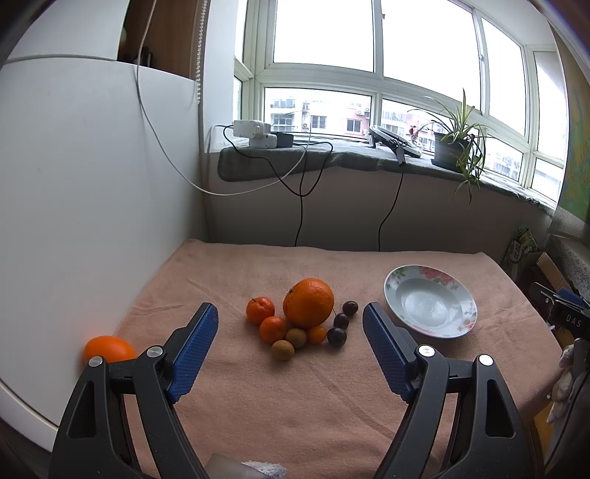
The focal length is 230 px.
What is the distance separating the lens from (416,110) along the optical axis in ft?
3.531

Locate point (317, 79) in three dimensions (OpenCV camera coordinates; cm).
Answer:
(15.2, -92.6, 101.7)

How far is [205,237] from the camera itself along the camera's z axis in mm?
633

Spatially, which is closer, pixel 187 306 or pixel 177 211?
pixel 187 306

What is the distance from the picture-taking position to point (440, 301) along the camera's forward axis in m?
0.335

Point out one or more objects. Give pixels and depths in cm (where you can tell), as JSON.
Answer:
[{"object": "lone orange", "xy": [108, 348], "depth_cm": 18.1}, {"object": "white board", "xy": [92, 192]}, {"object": "windowsill", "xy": [332, 158], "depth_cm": 53.0}, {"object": "floral plate", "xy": [430, 306], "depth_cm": 32.9}, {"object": "big orange", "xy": [308, 302], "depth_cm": 28.1}]

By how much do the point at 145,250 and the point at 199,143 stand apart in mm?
332

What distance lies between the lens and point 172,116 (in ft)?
1.201

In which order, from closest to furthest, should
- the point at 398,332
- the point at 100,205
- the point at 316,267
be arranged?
the point at 398,332
the point at 100,205
the point at 316,267

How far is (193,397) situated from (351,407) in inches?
6.96

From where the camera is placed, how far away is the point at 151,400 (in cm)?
4.7

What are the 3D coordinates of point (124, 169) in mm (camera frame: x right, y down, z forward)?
(-251, -115, 262)

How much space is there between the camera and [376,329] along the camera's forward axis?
0.094 m

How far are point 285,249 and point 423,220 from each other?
1.412 ft

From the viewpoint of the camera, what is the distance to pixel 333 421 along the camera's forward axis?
0.182 m

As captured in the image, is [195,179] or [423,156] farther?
[423,156]

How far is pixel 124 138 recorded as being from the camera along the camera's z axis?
0.797 feet

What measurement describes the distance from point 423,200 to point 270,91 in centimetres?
106.1
